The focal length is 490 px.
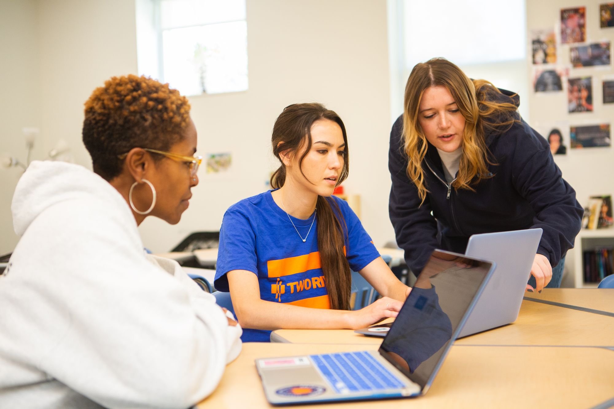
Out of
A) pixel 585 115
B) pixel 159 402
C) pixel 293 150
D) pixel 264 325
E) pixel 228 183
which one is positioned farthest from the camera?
pixel 228 183

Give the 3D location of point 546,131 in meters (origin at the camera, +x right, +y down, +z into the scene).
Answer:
(1.94, -0.59, 3.99)

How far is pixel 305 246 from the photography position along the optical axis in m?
1.59

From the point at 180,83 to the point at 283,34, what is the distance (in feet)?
4.25

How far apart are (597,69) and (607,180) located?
2.90 feet

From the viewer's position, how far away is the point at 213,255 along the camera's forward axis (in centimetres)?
362

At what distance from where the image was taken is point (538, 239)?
1.12 metres

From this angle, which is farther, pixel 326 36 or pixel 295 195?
pixel 326 36

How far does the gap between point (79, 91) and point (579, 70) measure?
4813mm

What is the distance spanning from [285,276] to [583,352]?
83 cm

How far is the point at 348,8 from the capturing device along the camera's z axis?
14.8 feet

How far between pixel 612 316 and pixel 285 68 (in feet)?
12.8

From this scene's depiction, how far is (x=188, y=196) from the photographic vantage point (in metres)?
1.03

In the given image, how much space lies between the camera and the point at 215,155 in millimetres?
4988

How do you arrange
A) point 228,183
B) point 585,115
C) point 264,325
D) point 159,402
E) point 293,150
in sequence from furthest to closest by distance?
point 228,183
point 585,115
point 293,150
point 264,325
point 159,402

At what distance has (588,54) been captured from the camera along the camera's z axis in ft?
12.9

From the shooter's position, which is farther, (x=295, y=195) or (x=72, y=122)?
(x=72, y=122)

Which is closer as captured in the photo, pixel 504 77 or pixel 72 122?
pixel 504 77

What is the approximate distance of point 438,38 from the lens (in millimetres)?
4496

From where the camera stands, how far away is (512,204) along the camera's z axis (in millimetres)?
1790

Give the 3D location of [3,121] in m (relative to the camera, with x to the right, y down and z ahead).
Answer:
(-3.00, -0.82, 4.89)

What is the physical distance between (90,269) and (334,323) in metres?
0.69

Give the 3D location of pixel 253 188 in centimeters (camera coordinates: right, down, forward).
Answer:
(-53, -16, 488)
